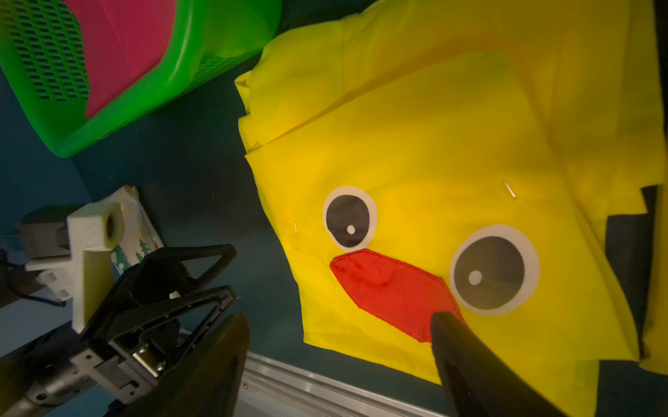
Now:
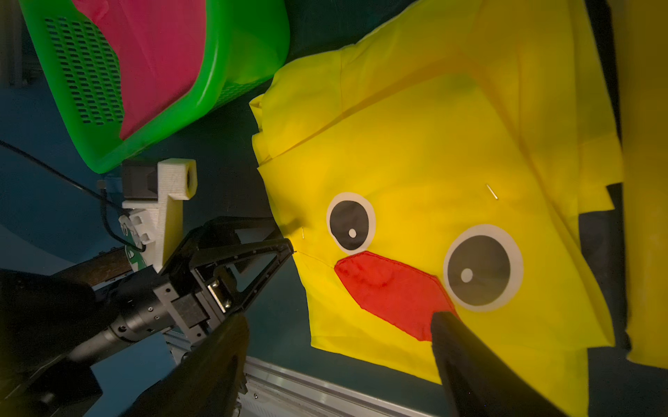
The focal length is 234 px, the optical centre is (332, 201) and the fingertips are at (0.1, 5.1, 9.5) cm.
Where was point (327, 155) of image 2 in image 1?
[324, 144]
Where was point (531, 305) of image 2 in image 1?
[544, 312]
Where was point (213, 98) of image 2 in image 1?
[189, 73]
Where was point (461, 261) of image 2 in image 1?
[469, 263]
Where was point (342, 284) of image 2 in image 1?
[338, 282]
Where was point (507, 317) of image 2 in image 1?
[517, 322]
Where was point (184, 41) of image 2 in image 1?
[154, 3]
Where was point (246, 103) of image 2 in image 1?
[231, 80]
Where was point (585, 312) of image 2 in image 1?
[606, 323]
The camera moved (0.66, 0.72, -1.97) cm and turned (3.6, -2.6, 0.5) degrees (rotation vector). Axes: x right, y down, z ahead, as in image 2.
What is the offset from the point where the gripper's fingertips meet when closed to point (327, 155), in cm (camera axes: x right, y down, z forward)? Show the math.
Match in image 1: (324, 144)
Lens distortion: small
Without the rotation = (324, 144) rotated by (-3.6, 2.6, -0.5) degrees = (334, 159)
Parallax in x = 334 − 327 = 7 px, too small to triangulate
Depth ≈ 19.8 cm
Right of the camera ≈ -0.4 cm
Down from the camera ≈ -3.7 cm
From the fingertips = (right, down, depth) − fingertips = (-0.4, -3.7, 19.8) − (0.1, 5.1, 9.5) = (-0.5, -8.8, 10.3) cm
Between the fingers? no
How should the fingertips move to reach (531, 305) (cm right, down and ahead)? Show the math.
Match in image 1: (544, 312)
Lens distortion: small
Without the rotation = (544, 312) rotated by (-3.6, 2.6, -0.5) degrees = (573, 334)
Parallax in x = 573 − 531 = 42 px
Pixels from centre = 573 − 332 = 241 px
Depth = (focal length × move right − pixels from centre × move ahead) ÷ parallax = (234 × 0.66 − 241 × (-1.97)) ÷ 42 = (154.44 − (-474.77)) ÷ 42 = 629.21 ÷ 42 = 15.0 cm
Right of the camera ≈ 12.8 cm
Down from the camera ≈ 6.2 cm
From the fingertips = (right, down, depth) − fingertips = (12.8, 6.2, 15.0) − (0.1, 5.1, 9.5) = (12.7, 1.1, 5.5) cm
Between the fingers? no
